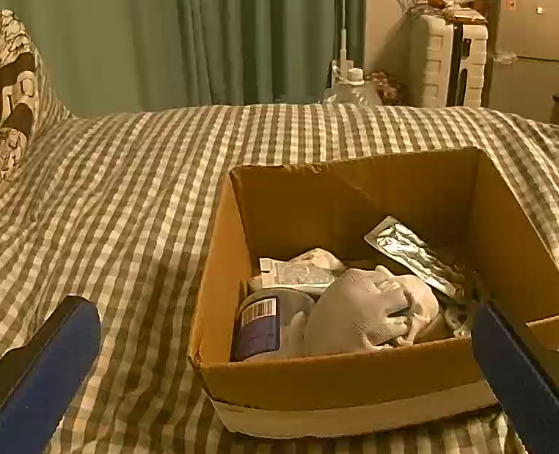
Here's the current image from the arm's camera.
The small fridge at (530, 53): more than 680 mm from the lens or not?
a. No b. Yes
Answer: b
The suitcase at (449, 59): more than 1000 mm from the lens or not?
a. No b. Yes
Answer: b
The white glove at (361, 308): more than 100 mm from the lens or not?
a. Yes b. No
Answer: a
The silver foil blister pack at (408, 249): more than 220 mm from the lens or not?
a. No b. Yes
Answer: b
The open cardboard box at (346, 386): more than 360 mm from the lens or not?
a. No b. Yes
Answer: a
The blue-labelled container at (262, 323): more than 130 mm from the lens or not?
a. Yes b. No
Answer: a
